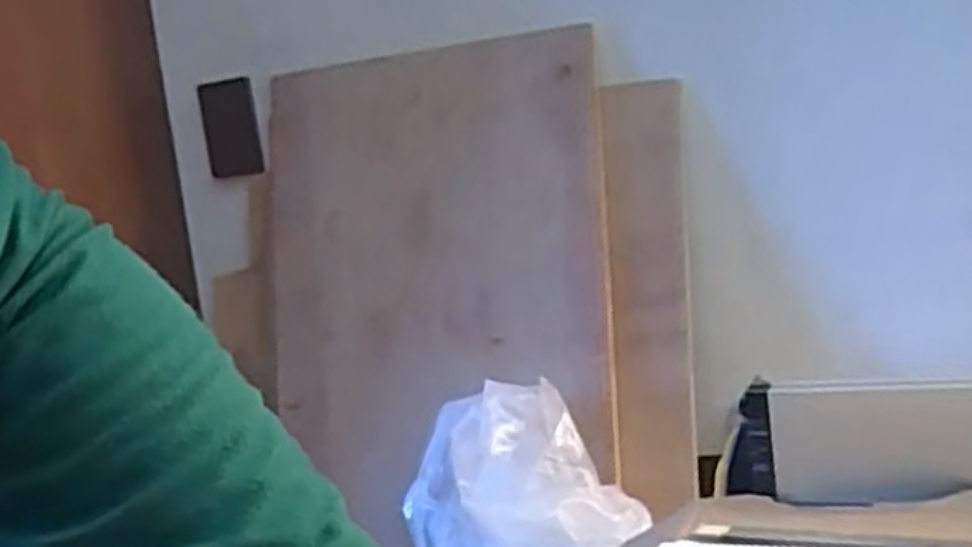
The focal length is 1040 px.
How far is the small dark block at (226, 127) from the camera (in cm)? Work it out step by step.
Endpoints: (222, 79), (238, 176)
True size ≈ 13.1 cm
Size in the image = √((238 - 222)² + (176 - 79)²) = 98 px
Depth = focal length × true size / size in the image = 1040 × 13.1 / 98 = 139.0 cm
